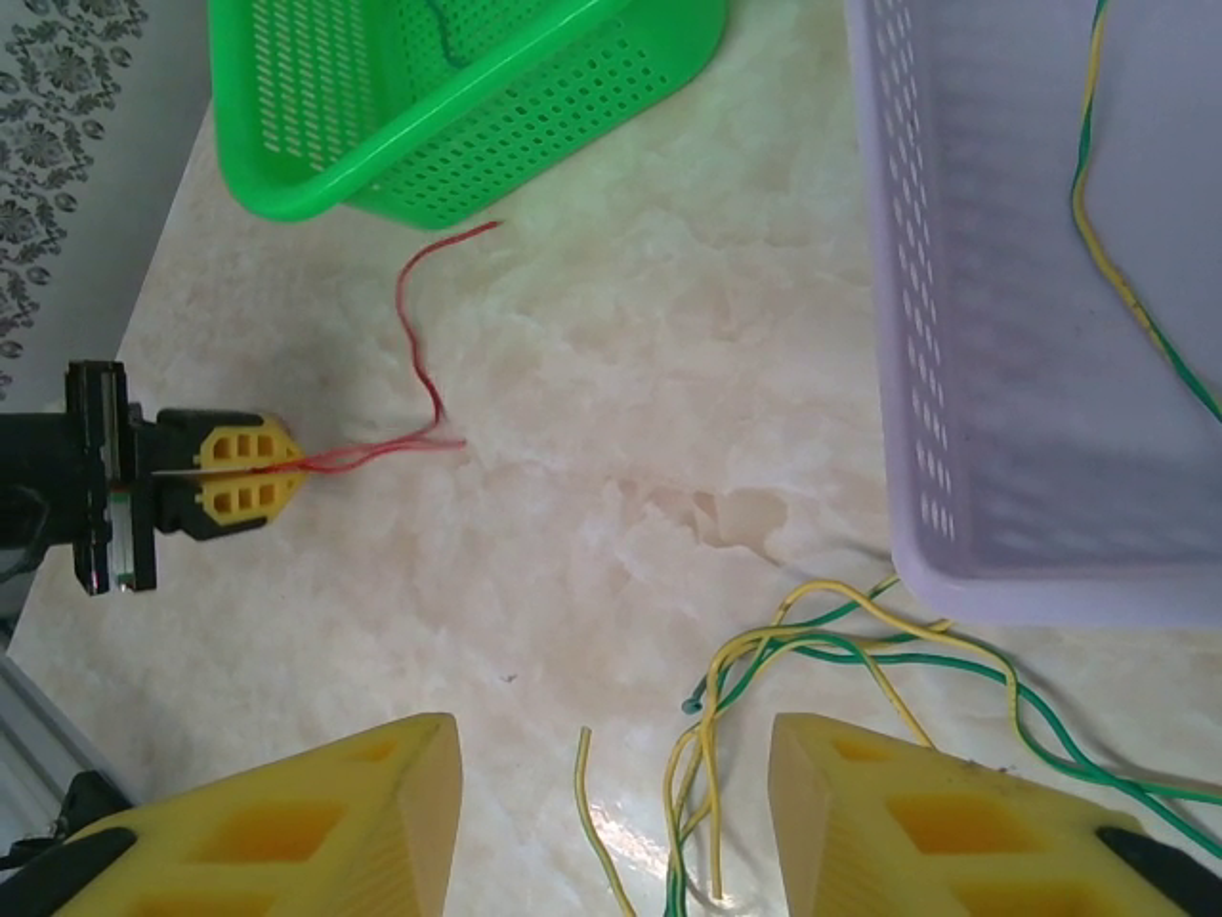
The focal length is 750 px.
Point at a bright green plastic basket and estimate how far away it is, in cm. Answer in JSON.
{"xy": [333, 119], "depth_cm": 40.9}
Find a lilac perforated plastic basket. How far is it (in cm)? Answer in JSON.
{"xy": [1054, 463], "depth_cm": 24.5}
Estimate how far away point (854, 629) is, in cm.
26.8
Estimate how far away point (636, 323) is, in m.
0.339
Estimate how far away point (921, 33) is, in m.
0.292
